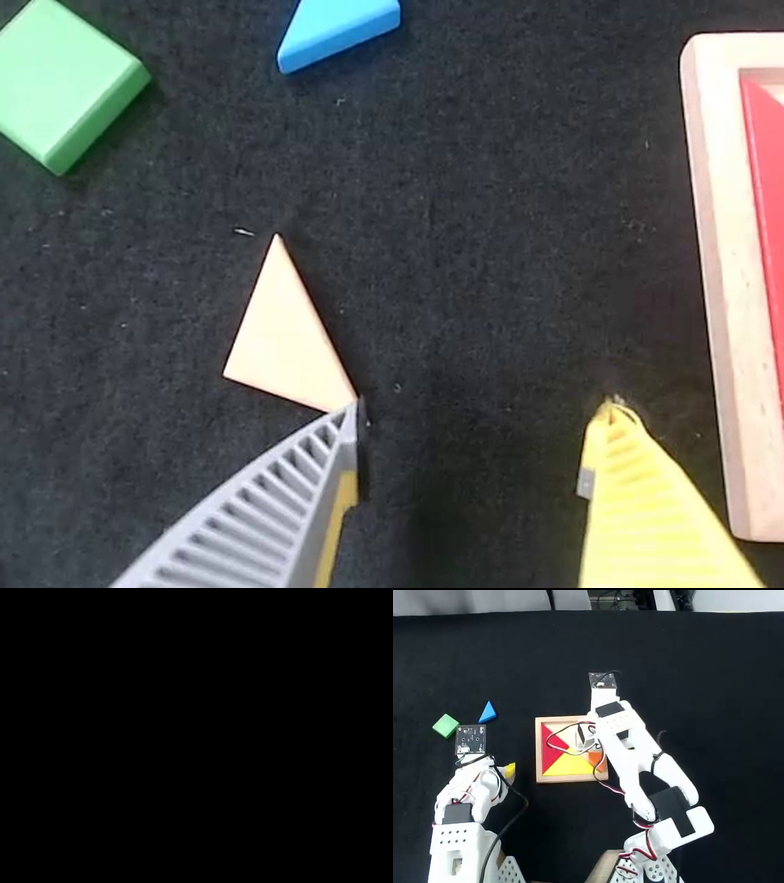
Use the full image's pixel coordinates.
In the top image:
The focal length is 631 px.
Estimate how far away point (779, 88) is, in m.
0.157
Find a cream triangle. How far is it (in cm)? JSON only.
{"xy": [288, 341], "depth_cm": 14.1}
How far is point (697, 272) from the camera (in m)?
0.150
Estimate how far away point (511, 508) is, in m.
0.140
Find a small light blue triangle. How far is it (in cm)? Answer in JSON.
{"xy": [339, 25], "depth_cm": 16.0}
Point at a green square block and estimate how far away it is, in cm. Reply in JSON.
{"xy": [54, 82], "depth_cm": 15.5}
